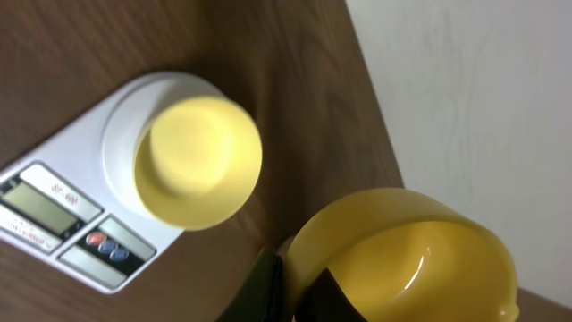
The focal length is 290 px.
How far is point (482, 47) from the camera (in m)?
0.375
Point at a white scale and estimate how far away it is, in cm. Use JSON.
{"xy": [76, 219], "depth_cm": 25.3}
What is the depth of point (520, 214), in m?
0.567
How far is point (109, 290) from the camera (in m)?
0.292
